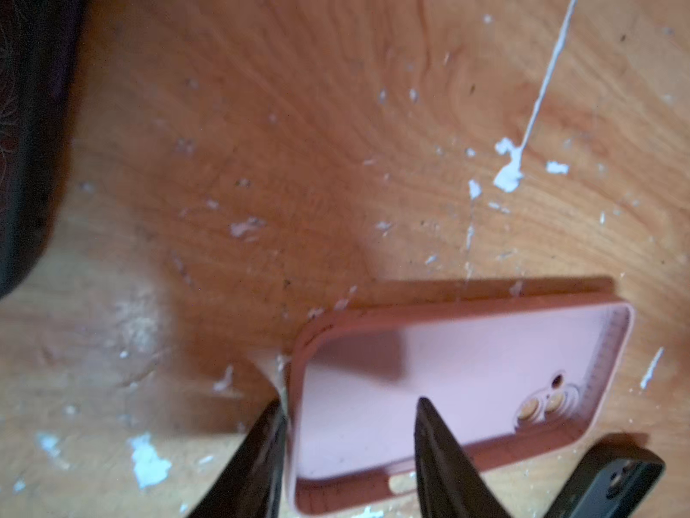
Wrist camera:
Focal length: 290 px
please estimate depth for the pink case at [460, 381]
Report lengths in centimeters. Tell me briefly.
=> The pink case at [460, 381] sits 12.0 centimeters from the camera.
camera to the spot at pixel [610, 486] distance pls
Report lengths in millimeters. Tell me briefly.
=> Looking through the camera, the spot at pixel [610, 486] is about 206 millimeters away.
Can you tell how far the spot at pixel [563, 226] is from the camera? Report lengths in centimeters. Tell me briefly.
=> The distance from the camera to the spot at pixel [563, 226] is 11.1 centimeters.
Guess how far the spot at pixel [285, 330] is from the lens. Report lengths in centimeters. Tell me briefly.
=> The spot at pixel [285, 330] sits 8.8 centimeters from the camera.
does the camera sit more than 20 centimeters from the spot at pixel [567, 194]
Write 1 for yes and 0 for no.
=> 0
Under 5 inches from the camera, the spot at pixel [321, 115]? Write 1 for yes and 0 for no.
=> 1
